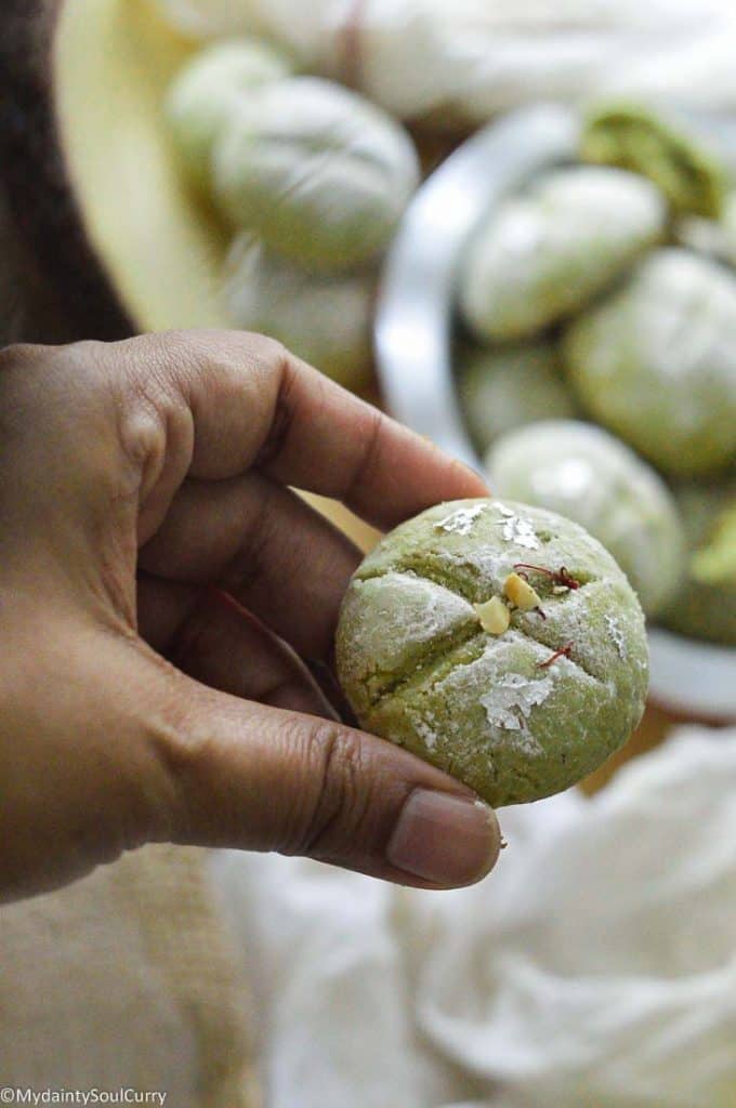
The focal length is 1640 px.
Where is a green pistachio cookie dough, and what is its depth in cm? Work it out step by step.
Position in the image: (495, 646)
Edges: (359, 568), (634, 726)
Size in pixels = sqrt((634 - 359)^2 + (726 - 568)^2) = 317 px
Actual size: about 5.0 cm
Depth = focal length * actual size / size in pixels = 1640 * 5.0 / 317 = 25.9 cm
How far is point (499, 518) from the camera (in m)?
0.269
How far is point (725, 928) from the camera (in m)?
0.377
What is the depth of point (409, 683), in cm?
26.0
